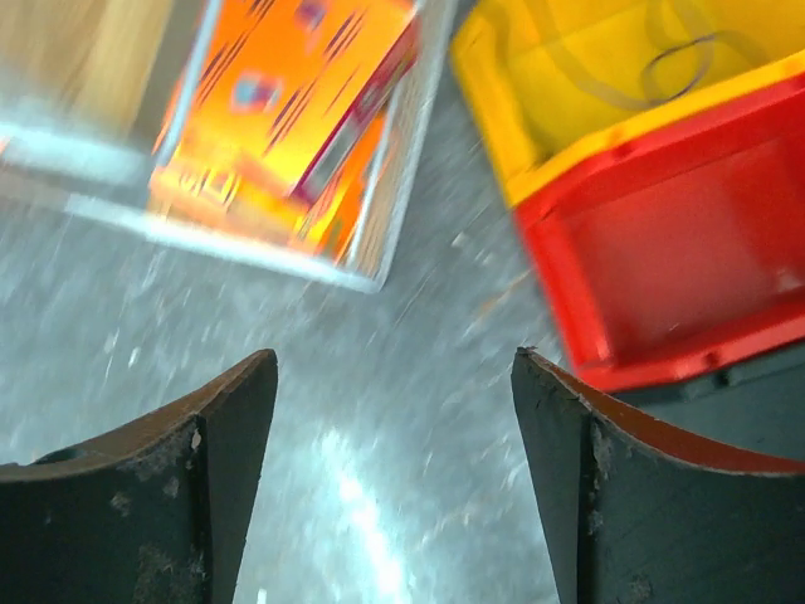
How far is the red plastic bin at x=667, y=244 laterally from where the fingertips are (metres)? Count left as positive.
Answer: -0.175
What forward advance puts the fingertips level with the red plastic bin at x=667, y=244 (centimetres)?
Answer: 14.4
